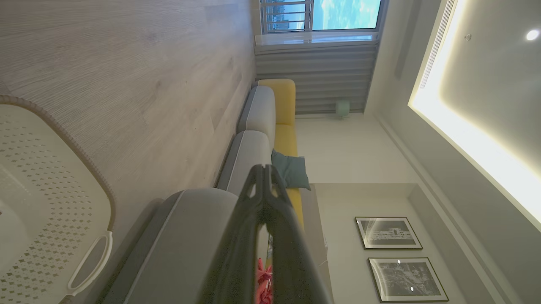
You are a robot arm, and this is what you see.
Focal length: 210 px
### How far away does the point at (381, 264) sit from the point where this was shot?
Its depth is about 202.5 cm.

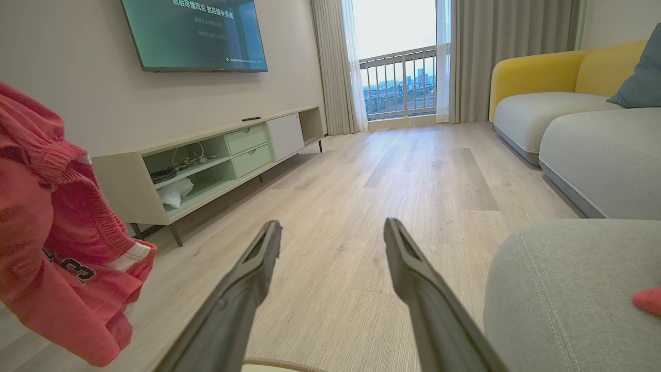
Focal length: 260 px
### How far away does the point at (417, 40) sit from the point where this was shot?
Its depth is about 320.3 cm.

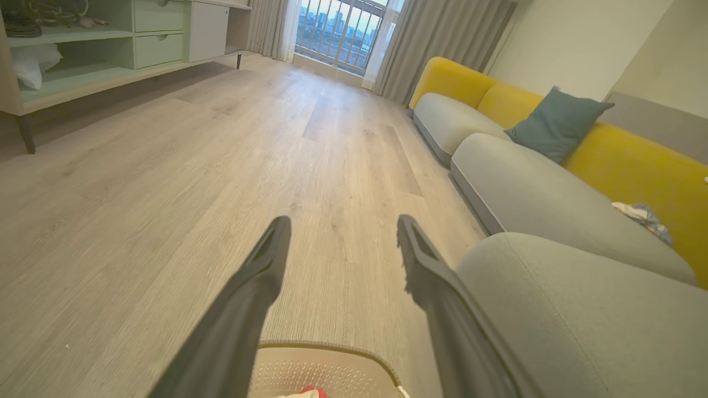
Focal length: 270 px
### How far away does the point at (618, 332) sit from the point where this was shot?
Its depth is about 40.9 cm.

